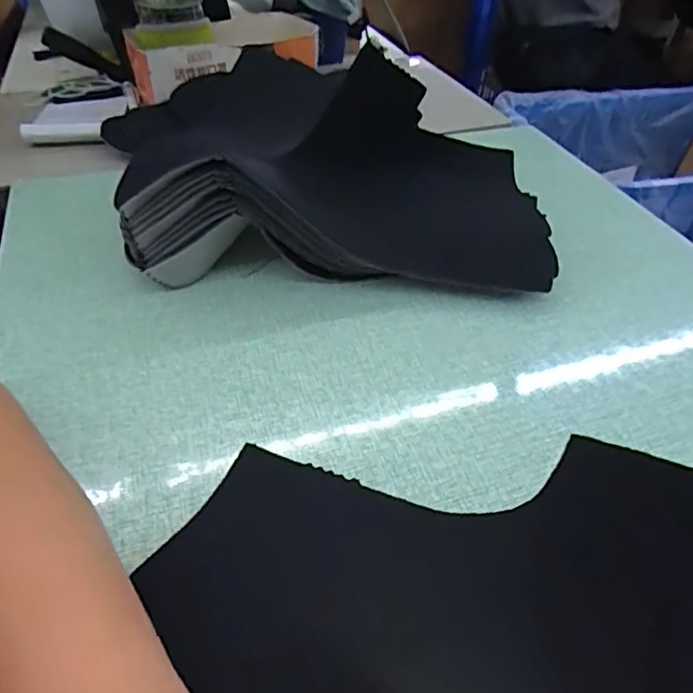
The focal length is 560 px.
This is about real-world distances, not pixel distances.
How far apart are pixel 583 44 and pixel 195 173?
4.192 ft

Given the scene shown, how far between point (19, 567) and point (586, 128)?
4.254 ft

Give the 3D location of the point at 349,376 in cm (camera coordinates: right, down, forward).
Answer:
(0.2, 1.8, 33.1)

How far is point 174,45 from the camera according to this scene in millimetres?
560

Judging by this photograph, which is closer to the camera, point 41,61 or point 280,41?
point 280,41

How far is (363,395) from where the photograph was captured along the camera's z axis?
0.320 metres

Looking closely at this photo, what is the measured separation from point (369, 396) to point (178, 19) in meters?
0.458

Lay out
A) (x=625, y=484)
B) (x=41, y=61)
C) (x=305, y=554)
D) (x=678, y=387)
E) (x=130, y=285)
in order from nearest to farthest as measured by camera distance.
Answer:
(x=625, y=484) → (x=305, y=554) → (x=678, y=387) → (x=130, y=285) → (x=41, y=61)

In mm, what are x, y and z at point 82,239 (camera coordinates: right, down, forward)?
(-201, -82, 424)

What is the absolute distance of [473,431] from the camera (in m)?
0.305

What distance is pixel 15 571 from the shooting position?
17.8 centimetres

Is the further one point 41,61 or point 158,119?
point 41,61

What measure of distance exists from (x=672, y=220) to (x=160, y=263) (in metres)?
0.873

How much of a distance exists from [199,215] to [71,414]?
142 mm

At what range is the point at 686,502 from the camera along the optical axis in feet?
0.658

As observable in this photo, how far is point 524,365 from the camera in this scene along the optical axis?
0.343m

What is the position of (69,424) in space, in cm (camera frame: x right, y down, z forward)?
(-15.0, 4.2, 30.1)

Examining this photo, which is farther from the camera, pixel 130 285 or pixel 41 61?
pixel 41 61

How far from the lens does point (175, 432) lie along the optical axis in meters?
0.298

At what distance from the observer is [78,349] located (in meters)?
0.342

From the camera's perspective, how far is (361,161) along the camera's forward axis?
42.3cm

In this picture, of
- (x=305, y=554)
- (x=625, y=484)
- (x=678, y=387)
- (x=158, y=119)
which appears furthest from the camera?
(x=158, y=119)

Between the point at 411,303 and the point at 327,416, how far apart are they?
4.52 inches
